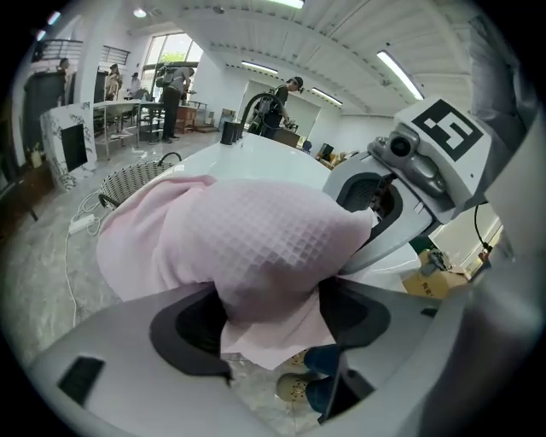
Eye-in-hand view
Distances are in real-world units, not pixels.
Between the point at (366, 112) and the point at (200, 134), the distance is 566cm.
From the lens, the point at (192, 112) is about 271cm away.
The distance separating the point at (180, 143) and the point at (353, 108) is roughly 581cm.
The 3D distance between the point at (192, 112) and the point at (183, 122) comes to 41cm.
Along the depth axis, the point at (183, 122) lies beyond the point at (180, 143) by 58cm.
